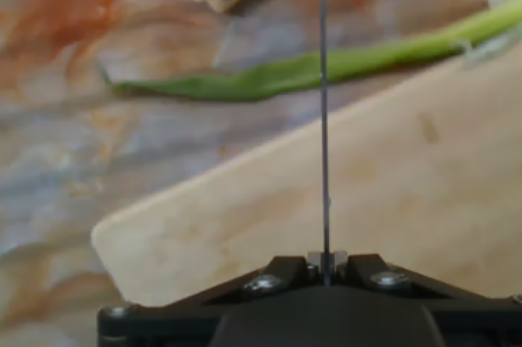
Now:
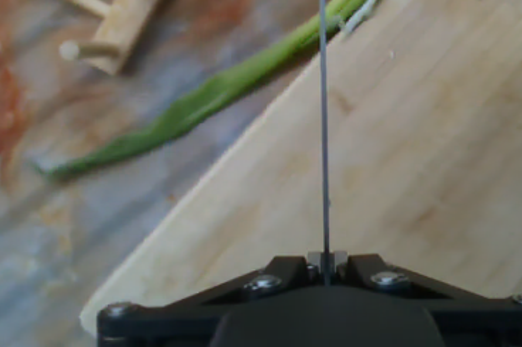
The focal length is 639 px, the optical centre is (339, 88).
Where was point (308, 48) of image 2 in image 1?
[417, 62]
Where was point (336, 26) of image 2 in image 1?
[457, 51]
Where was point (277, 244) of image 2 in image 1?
[308, 241]
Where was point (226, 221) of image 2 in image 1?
[268, 199]
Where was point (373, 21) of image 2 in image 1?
[499, 62]
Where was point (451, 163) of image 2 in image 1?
[512, 233]
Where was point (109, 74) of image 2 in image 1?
[215, 11]
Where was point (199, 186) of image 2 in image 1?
[256, 154]
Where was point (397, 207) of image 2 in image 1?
[440, 254]
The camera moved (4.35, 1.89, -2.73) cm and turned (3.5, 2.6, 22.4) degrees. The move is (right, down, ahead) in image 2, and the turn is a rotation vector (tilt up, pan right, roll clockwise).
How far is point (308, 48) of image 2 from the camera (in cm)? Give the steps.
Match in image 1: (417, 62)
Lens distortion: small
With the camera's turn undone = (417, 62) rotated by (-3.5, -2.6, -22.4) degrees = (380, 78)
Parallax in x = 380 − 308 = 72 px
Pixels from centre = 380 − 339 = 41 px
Depth = (focal length × move right − pixels from centre × move ahead) ÷ parallax = (639 × 4.35 − 41 × (-2.73)) ÷ 72 = (2779.65 − (-111.93)) ÷ 72 = 2891.58 ÷ 72 = 40.2 cm
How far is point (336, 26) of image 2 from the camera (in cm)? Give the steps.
Match in image 1: (457, 51)
Lens distortion: small
With the camera's turn undone = (457, 51) rotated by (-3.5, -2.6, -22.4) degrees = (412, 53)
Parallax in x = 412 − 336 = 76 px
Pixels from centre = 412 − 339 = 73 px
Depth = (focal length × move right − pixels from centre × move ahead) ÷ parallax = (639 × 4.35 − 73 × (-2.73)) ÷ 76 = (2779.65 − (-199.29)) ÷ 76 = 2978.94 ÷ 76 = 39.2 cm
